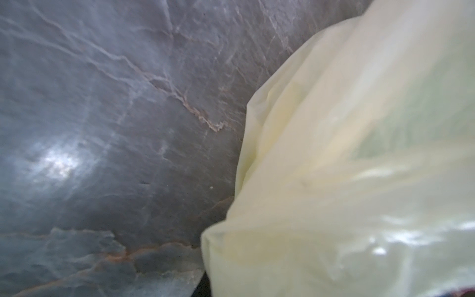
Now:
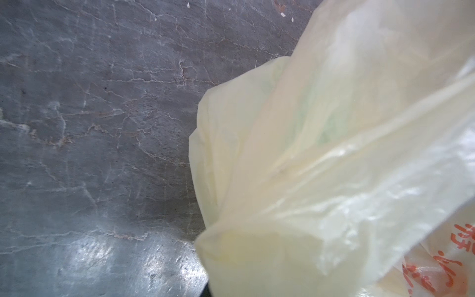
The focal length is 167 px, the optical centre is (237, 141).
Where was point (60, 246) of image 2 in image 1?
[101, 75]
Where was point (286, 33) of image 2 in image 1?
out of view
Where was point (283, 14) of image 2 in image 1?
out of view
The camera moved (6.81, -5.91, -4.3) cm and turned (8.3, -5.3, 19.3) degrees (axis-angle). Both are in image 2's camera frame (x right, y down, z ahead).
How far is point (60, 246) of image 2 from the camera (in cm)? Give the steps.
In image 1: (101, 75)
Lens distortion: small, but non-square pixels can throw off triangulation
Depth: about 10.5 cm
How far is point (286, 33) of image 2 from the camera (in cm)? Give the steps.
In image 1: out of view, so can't triangulate
Depth: about 19.3 cm
